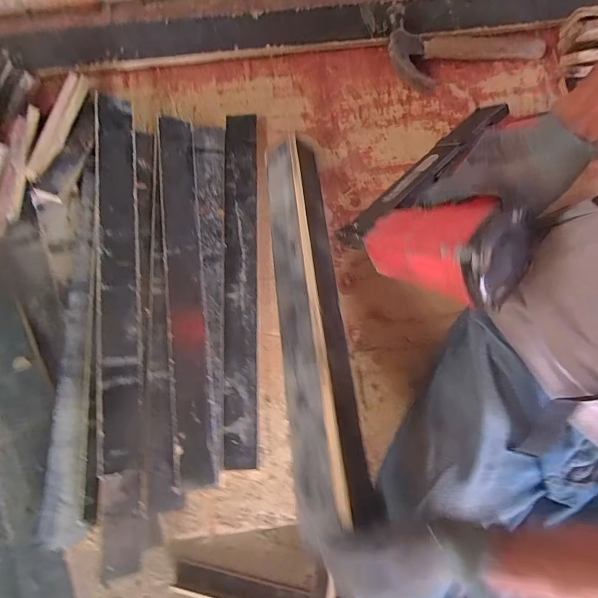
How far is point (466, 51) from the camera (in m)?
0.562
